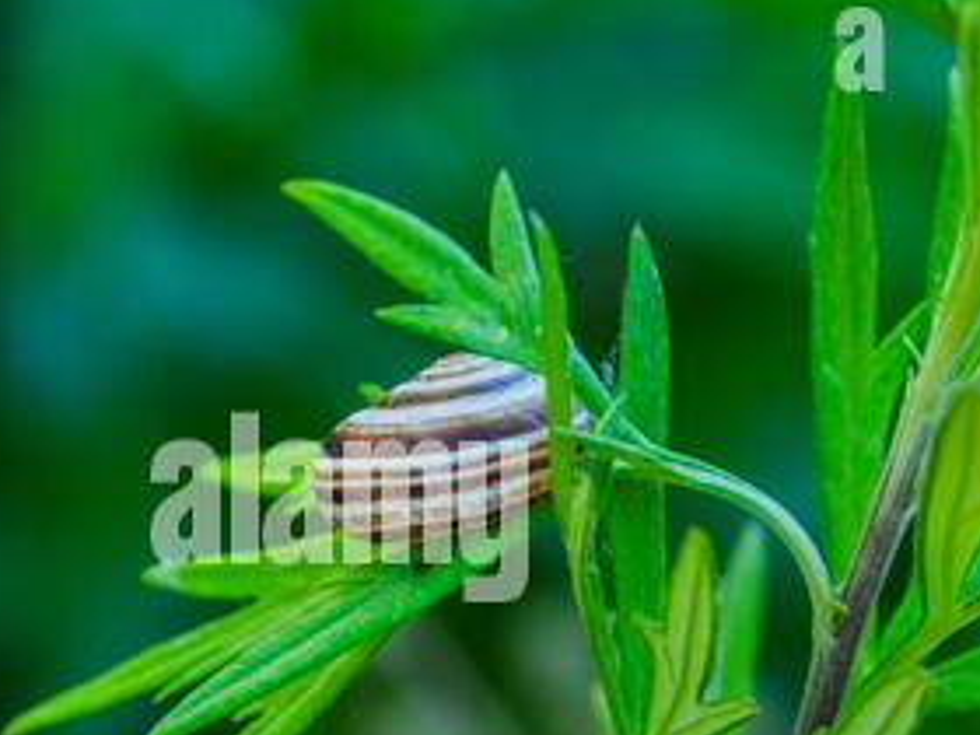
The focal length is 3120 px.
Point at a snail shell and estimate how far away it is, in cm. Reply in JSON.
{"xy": [439, 453], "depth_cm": 23.7}
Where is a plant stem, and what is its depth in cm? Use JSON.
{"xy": [876, 568], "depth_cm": 22.6}
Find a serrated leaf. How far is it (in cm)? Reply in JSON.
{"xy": [638, 495], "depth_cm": 23.6}
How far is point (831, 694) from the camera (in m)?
0.229
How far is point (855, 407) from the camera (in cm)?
24.0
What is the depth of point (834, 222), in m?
0.236
